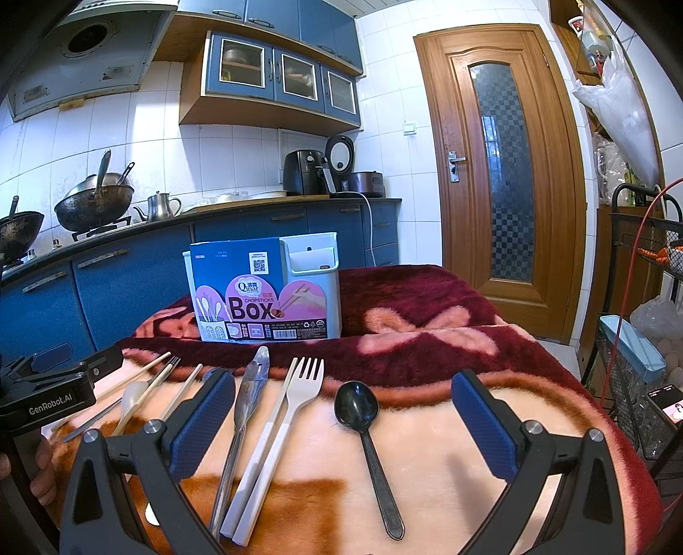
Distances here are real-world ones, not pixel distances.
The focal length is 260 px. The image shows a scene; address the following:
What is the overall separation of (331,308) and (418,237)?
138.5cm

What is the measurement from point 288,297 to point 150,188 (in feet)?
3.651

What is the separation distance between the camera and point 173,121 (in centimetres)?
85.6

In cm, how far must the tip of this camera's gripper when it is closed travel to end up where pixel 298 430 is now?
6.7

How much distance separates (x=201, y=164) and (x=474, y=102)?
58.51 inches

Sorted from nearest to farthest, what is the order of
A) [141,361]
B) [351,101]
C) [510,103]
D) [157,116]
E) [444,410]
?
[444,410] < [141,361] < [157,116] < [510,103] < [351,101]

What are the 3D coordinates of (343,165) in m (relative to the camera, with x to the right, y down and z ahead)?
(0.011, -0.854, 1.551)

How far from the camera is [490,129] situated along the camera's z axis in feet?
3.373

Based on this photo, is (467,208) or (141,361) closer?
(141,361)

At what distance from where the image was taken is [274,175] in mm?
1394

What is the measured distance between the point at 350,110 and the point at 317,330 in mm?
1649

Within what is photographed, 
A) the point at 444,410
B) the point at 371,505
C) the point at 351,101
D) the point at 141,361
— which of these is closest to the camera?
the point at 371,505

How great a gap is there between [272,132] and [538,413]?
168.9cm

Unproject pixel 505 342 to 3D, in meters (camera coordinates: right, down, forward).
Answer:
(0.166, 0.047, 0.226)

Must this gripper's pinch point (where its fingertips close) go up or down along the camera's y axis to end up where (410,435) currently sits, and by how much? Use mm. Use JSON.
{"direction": "down", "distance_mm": 50}

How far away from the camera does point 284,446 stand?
14.3 cm

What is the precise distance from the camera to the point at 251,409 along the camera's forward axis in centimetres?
17.4

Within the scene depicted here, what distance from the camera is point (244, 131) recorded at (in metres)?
1.179

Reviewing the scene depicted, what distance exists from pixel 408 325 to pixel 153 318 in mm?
434

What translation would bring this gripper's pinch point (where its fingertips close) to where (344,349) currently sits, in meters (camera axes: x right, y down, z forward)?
(0.001, 0.016, 0.130)

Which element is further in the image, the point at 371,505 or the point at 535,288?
the point at 535,288

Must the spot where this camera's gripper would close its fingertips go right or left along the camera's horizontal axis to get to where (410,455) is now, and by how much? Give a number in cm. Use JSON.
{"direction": "right", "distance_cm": 3.8}

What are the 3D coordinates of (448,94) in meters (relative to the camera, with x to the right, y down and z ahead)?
(0.603, -1.152, 1.071)

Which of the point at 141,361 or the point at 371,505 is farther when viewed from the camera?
the point at 141,361

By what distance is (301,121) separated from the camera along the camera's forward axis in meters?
1.264

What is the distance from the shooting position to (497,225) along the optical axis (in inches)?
47.39

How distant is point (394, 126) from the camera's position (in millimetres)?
1371
